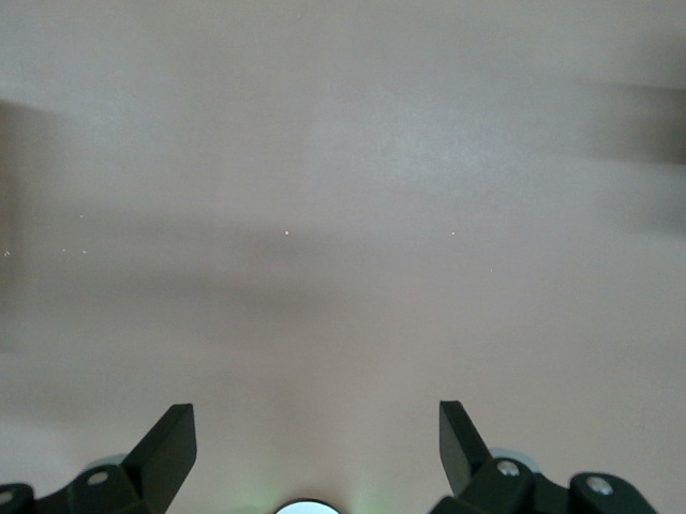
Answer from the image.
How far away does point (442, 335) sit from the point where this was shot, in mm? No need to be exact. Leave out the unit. 640
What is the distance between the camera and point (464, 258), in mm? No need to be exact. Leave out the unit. 616
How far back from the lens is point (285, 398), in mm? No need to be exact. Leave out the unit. 671
